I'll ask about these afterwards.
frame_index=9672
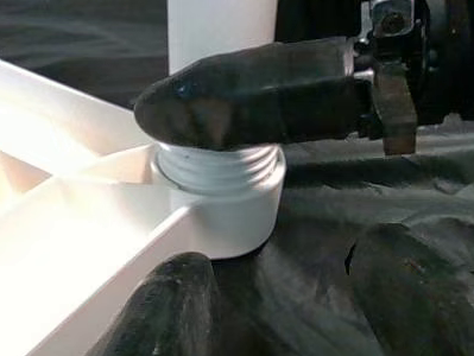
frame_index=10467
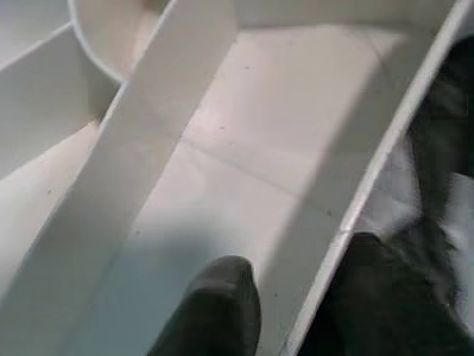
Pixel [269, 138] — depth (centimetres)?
14.1

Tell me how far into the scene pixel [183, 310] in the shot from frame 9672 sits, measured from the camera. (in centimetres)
7.4

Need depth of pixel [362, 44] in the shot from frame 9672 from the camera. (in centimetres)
11.7

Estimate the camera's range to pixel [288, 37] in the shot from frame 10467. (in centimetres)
15.0

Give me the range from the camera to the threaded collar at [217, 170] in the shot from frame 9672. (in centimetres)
14.2

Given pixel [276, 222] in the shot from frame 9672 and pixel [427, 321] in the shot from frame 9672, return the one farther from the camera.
pixel [276, 222] in the shot from frame 9672

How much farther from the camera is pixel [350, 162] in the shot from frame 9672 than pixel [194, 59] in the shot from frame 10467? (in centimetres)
7.3

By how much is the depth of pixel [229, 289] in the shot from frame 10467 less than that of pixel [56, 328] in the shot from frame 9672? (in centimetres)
3.6

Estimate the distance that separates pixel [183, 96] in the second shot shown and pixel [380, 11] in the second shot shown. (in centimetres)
6.0

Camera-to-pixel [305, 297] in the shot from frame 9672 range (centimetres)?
15.9

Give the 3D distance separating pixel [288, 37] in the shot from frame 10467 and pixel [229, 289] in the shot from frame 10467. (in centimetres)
9.7

